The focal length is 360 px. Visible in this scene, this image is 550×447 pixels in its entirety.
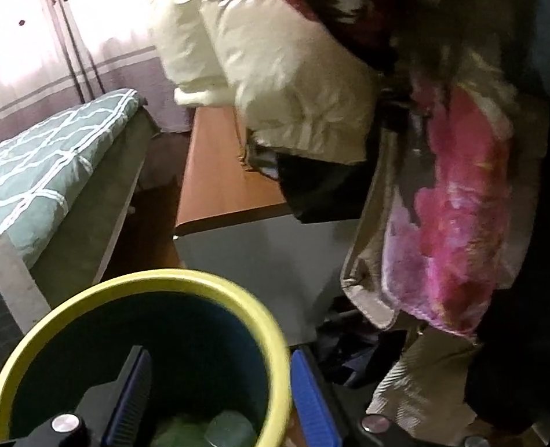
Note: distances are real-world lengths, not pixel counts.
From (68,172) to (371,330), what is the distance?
0.985 metres

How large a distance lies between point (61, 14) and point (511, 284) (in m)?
3.157

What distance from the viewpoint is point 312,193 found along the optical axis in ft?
1.273

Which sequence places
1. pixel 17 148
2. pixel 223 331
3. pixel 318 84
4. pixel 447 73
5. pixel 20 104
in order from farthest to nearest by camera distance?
pixel 20 104 → pixel 17 148 → pixel 223 331 → pixel 318 84 → pixel 447 73

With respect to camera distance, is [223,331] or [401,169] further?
[223,331]

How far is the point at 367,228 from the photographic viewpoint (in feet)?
0.916

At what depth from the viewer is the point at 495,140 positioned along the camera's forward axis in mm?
126

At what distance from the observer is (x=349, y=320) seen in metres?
0.678

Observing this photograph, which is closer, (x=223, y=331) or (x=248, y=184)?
(x=223, y=331)

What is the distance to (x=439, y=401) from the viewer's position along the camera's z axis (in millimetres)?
312

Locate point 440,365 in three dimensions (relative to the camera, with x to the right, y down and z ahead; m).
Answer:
(0.166, 0.129, 0.299)

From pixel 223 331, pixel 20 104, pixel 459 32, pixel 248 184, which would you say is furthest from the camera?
pixel 20 104

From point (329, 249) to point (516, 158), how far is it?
0.516 m

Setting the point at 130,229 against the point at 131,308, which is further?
the point at 130,229

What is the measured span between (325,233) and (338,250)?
50 millimetres

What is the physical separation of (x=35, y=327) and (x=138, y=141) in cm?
167.8

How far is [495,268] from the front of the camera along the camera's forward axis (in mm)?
161

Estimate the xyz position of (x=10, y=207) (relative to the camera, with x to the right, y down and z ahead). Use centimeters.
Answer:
(-75.0, -7.1, 82.1)

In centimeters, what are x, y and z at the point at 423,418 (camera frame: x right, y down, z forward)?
(17.7, 20.9, 33.3)

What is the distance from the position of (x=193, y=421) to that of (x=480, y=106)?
379 mm

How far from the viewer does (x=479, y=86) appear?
0.122m

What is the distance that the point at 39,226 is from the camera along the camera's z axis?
2.516 feet

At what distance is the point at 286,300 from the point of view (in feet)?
2.311
